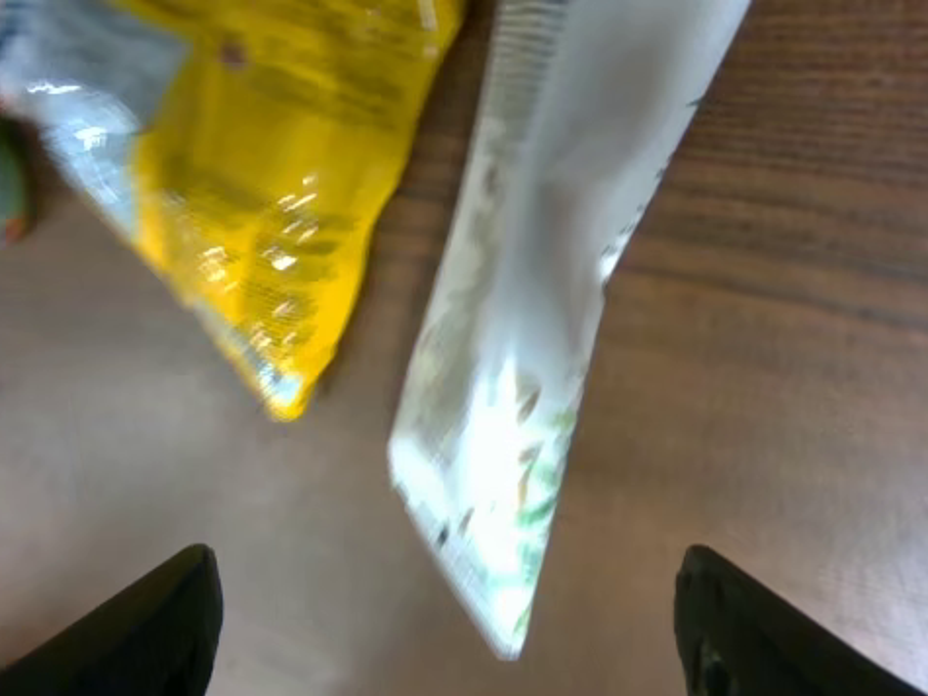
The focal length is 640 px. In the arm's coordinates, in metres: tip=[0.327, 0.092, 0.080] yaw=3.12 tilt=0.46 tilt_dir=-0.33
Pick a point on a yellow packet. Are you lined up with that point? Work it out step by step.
Yellow packet: at (272, 147)
Where the gripper would land: (526, 465)
Gap right in the picture: about -0.078 m
Gap up in the picture: about 0.063 m
Picture right, in the arm's axes = (cos(yaw), sin(yaw)) = (cos(3.12), sin(3.12)) = (-1.000, 0.022)
Picture up, in the arm's axes = (-sin(yaw), cos(yaw)) = (-0.022, -1.000)
Move = gap right * picture right + gap up * picture up = -0.078 * (-1.000, 0.022) + 0.063 * (-0.022, -1.000) = (0.077, -0.065) m
Goal = tip + move = (0.327, 0.092) + (0.077, -0.065) = (0.404, 0.027) m
Length of the move = sqrt(0.077^2 + (-0.065)^2) = 0.101 m
Lined up (within 0.02 m)? 0.101 >= 0.02, so no
